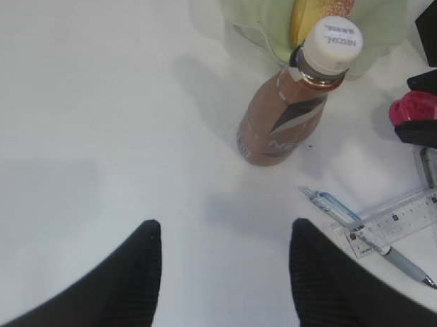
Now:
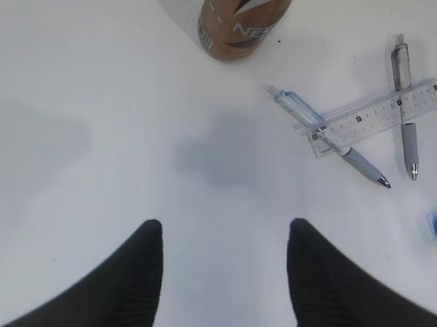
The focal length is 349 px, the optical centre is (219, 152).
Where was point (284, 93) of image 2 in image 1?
[319, 194]
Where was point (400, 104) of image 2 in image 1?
[435, 202]
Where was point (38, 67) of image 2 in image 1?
[101, 180]
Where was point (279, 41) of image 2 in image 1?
[310, 146]
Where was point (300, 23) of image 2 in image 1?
[329, 129]
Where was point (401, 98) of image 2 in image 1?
[436, 196]
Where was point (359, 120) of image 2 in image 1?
[396, 218]
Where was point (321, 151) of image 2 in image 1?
[361, 251]
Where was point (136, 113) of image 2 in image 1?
[182, 217]
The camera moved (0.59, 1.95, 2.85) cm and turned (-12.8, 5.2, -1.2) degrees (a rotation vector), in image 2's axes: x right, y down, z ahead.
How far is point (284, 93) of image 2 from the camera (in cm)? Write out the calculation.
Same point in image 1: (319, 194)
Lens distortion: small
Without the rotation = (319, 194) rotated by (12.8, -5.2, 1.2) degrees = (285, 117)
Shift in y = 117 − 93 = 24 px
Pixels from centre = 117 − 152 = -35 px
Depth = (focal length × move down − pixels from centre × move ahead) / shift = (349 × 1.95 − (-35) × 2.85) / 24 = (680.55 − (-99.75)) / 24 = 780.3 / 24 = 32.5 cm
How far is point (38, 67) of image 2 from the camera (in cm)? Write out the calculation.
Same point in image 1: (101, 180)
Lens distortion: small
Without the rotation = (101, 180) rotated by (12.8, -5.2, 1.2) degrees = (63, 98)
Shift in y = 98 − 67 = 31 px
Pixels from centre = 98 − 152 = -54 px
Depth = (focal length × move down − pixels from centre × move ahead) / shift = (349 × 1.95 − (-54) × 2.85) / 31 = (680.55 − (-153.9)) / 31 = 834.45 / 31 = 26.9 cm
